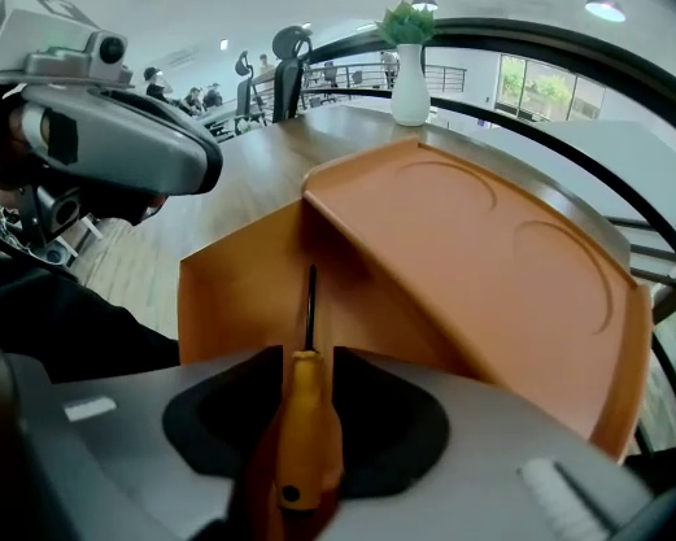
**Question:** Can you tell how far point (323, 319) is from the camera? Say it as you would aloud.
**Answer:** six inches

**Question:** The container at (470, 252) — depth? Say it as you would aloud.
**Answer:** four inches

**Question:** Is it point (344, 267) or point (479, 317) that's closer to the camera?
**Answer:** point (479, 317)

**Question:** Is point (173, 177) farther from the camera than point (199, 225), or is it the other way around?
**Answer:** point (199, 225)

**Question:** From this vantage point, how far off is point (449, 206)? Say it as you would aloud.
**Answer:** five inches

**Question:** does point (397, 210) sit further than 7 inches away from the lens
Write 1 for yes and 0 for no.
**Answer:** 0

